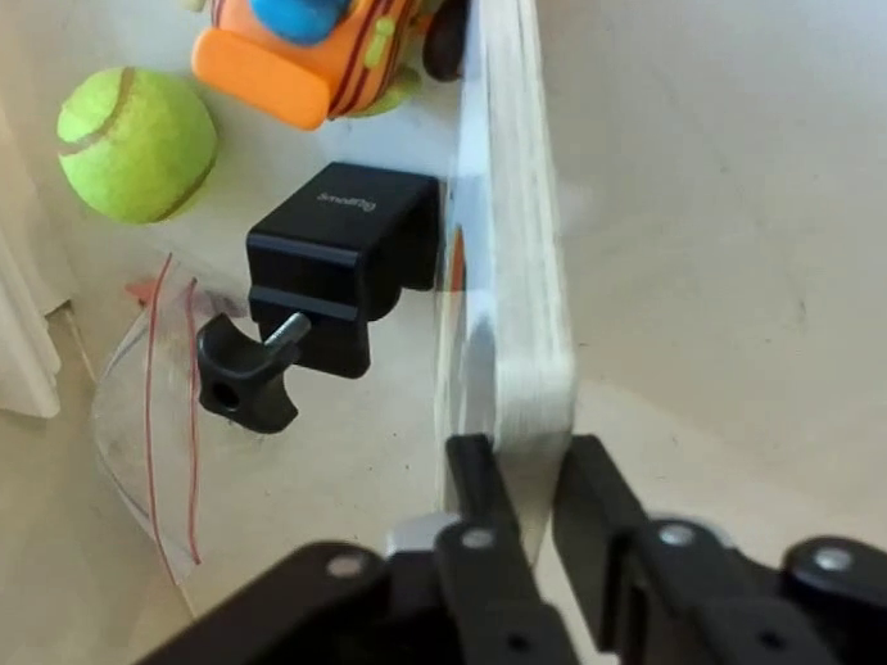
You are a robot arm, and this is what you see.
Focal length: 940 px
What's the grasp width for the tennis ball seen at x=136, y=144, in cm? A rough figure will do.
About 6 centimetres across.

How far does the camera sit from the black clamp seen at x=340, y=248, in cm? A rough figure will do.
It's 33 centimetres away.

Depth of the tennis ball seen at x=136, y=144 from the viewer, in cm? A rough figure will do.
37 centimetres.

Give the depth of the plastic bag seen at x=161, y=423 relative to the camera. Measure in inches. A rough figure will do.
About 16 inches from the camera.

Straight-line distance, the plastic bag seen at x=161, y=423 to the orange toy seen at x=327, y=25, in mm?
Roughly 193 millimetres.

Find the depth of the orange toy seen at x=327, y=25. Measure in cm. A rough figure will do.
Maybe 29 centimetres.

